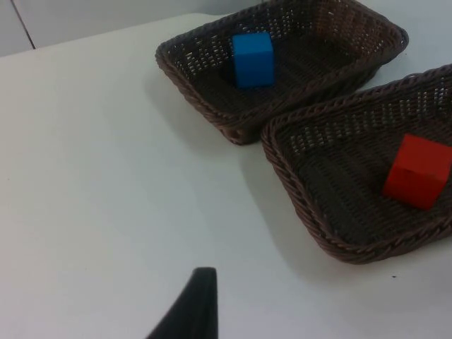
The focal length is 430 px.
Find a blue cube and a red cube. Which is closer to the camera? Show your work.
Blue cube: at (253, 49), depth ≈ 54.9 cm
Red cube: at (418, 176), depth ≈ 41.9 cm
Comparison: 41.9 < 54.9
Closer to the camera: red cube
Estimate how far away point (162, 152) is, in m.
0.54
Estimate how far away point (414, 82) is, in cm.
49.9
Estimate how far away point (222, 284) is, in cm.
42.3
